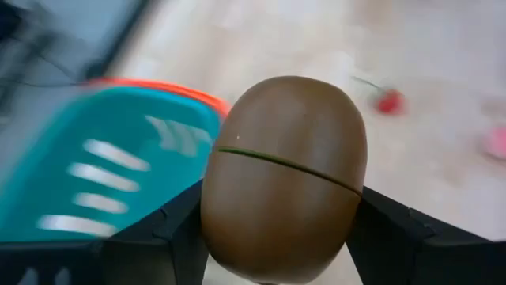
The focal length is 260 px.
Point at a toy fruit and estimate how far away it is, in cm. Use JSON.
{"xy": [285, 178], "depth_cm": 7.1}
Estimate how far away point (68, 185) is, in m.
0.243
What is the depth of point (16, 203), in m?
0.208
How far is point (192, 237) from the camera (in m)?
0.074
